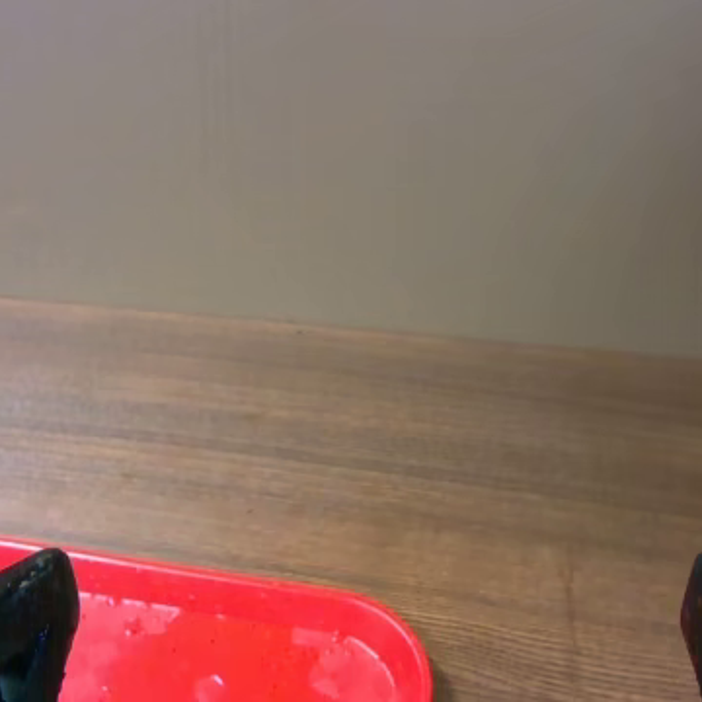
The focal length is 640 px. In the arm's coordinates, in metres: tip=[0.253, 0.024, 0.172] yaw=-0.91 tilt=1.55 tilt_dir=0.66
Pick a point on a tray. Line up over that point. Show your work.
Tray: pixel (197, 634)
Where the gripper would land: below the picture
Offset right in the picture ≈ -0.078 m
Offset up in the picture ≈ 0.139 m
Picture right, in the arm's axes = (cos(yaw), sin(yaw)) = (cos(-0.91), sin(-0.91)) = (0.614, -0.790)
Picture up, in the arm's axes = (-sin(yaw), cos(yaw)) = (0.790, 0.614)
Move = offset right * picture right + offset up * picture up = -0.078 * (0.614, -0.790) + 0.139 * (0.790, 0.614) = (0.062, 0.147) m
Target = tip + move = (0.253, 0.024) + (0.062, 0.147) = (0.315, 0.171) m
Distance to move = sqrt(0.062^2 + 0.147^2) = 0.160 m
Lined up before the move (within 0.02 m)? 0.160 >= 0.02, so no
